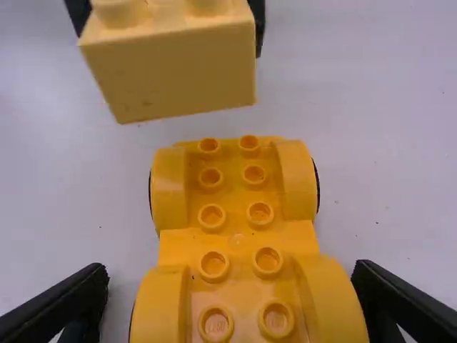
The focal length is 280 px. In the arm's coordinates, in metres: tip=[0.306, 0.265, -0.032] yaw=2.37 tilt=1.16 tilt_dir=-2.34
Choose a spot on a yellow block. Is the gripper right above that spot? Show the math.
Yellow block: pixel (164, 58)
Where the gripper would land: (231, 277)
Gap right in the image ≈ -0.012 m
Gap up in the image ≈ 0.016 m
Image right, in the arm's axes = (cos(yaw), sin(yaw)) = (cos(2.37), sin(2.37)) = (-0.717, 0.697)
Image up, in the arm's axes = (-sin(yaw), cos(yaw)) = (-0.697, -0.717)
Move = gap right · image right + gap up · image up = -0.012 · (-0.717, 0.697) + 0.016 · (-0.697, -0.717) = (-0.003, -0.020) m
Target = tip + move = (0.306, 0.265) + (-0.003, -0.020) = (0.303, 0.245) m
Length of the move = √((-0.003)² + (-0.020)²) = 0.02022 m
Lined up (within 0.02 m)? 0.02022 ≥ 0.02, so no
